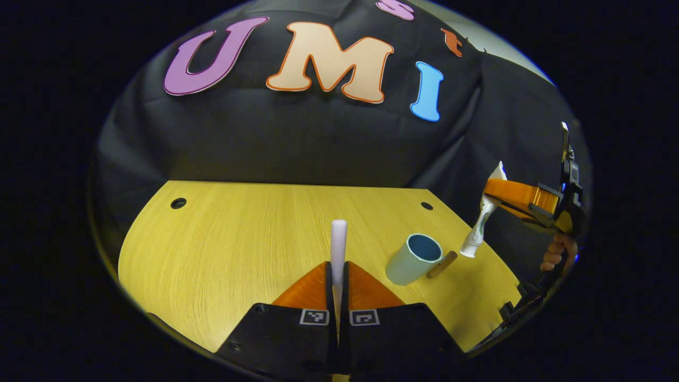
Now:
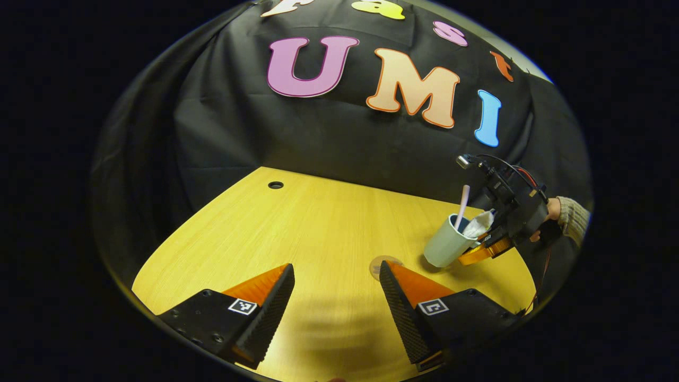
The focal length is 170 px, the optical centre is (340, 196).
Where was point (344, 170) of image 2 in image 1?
[251, 170]
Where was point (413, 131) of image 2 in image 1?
[333, 112]
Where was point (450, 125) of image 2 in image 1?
[378, 100]
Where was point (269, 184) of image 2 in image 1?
[172, 203]
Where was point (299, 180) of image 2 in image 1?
[204, 191]
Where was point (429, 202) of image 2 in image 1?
[363, 193]
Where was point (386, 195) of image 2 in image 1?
[307, 193]
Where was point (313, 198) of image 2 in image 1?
[216, 212]
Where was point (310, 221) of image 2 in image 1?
[211, 247]
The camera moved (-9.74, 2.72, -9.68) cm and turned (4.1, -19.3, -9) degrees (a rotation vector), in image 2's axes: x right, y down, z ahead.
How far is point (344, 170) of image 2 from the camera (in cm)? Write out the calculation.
In image 1: (251, 170)
Lens distortion: too large to triangulate
Depth ≈ 60.0 cm
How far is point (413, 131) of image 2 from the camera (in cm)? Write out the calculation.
In image 1: (333, 112)
Lens distortion: too large to triangulate
Depth ≈ 48.7 cm
